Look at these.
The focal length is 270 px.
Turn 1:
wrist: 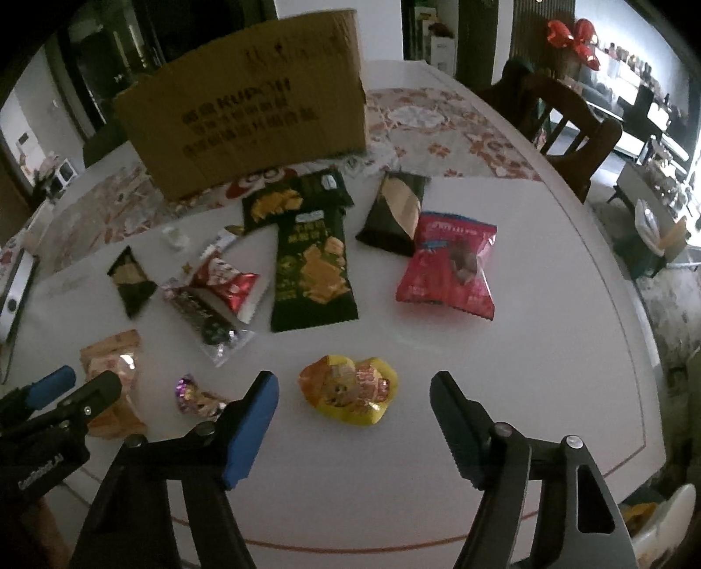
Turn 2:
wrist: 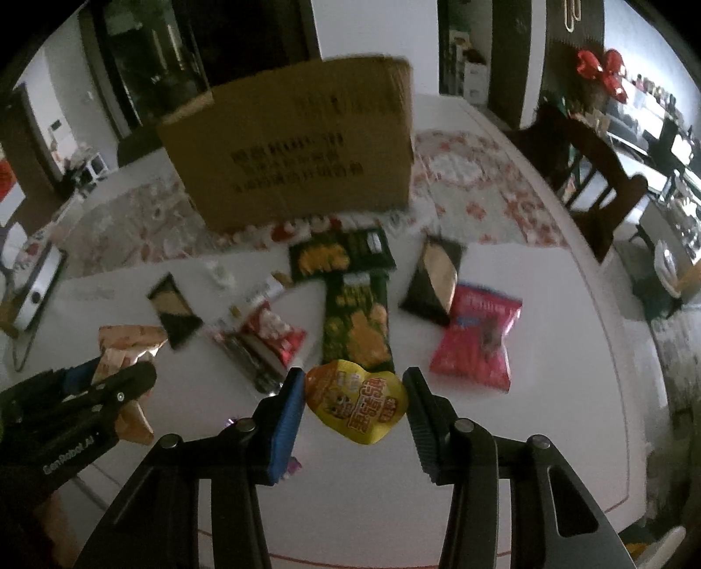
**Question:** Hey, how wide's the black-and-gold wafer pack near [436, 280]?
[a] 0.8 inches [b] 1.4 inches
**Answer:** b

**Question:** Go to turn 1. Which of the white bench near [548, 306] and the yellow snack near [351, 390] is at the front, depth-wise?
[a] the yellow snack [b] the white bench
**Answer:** a

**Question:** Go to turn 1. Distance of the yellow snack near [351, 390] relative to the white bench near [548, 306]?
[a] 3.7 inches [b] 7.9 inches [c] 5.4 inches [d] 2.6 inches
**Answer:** c

